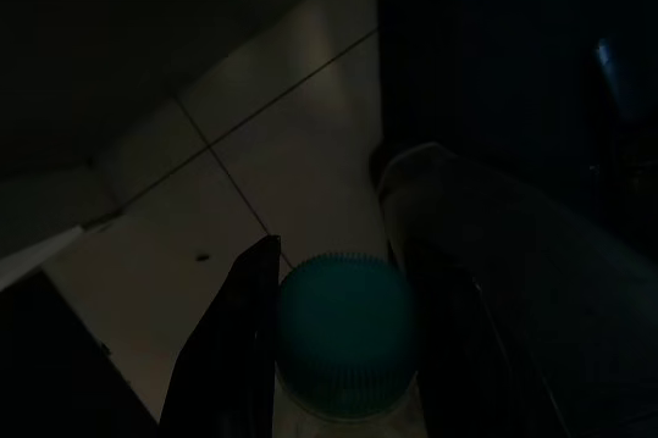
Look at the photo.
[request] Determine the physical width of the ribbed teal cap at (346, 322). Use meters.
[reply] ~0.025 meters
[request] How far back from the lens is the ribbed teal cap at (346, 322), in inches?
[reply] ~3.4 inches
